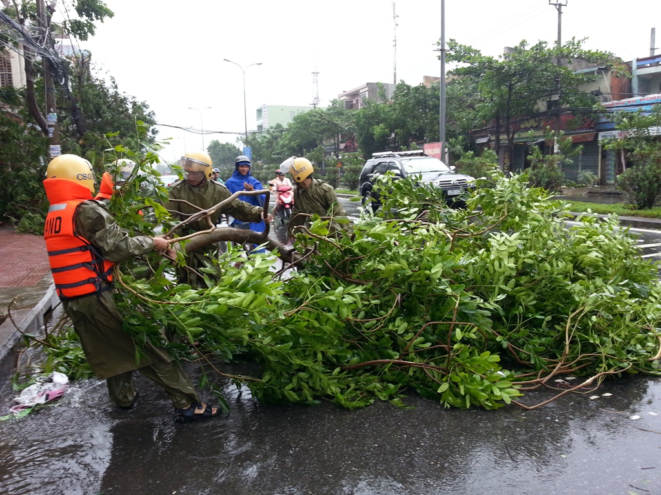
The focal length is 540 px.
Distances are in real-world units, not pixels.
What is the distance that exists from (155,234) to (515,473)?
313cm

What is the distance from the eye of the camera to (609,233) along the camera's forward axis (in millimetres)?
4988

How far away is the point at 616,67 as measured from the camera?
2703 centimetres

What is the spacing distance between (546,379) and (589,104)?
27.3 metres

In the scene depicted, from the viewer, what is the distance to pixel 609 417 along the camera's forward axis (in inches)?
142

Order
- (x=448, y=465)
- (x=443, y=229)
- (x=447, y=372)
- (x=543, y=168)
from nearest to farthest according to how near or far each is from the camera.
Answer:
(x=448, y=465) → (x=447, y=372) → (x=443, y=229) → (x=543, y=168)

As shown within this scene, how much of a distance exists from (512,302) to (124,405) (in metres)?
3.16

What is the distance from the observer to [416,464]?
315 cm

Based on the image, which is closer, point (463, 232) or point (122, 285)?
point (122, 285)

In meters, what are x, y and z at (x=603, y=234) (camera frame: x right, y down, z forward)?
(2.49, -0.11, 4.94)

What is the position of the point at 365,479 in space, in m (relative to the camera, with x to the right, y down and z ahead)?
(0.19, 1.29, 3.02)

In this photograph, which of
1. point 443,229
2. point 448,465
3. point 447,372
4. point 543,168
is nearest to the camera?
point 448,465

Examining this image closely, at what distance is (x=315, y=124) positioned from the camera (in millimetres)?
45844

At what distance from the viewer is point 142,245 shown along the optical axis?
354cm

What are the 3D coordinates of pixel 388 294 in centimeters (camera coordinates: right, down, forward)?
(44, 36, 413)

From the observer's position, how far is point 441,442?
3365 mm

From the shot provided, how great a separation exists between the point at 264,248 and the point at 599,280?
106 inches

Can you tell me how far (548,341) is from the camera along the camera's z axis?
430cm

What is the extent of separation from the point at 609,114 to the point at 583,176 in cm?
318

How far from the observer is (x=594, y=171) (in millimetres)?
29109

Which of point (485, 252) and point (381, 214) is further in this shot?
point (381, 214)

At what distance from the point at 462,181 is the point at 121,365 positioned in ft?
41.1
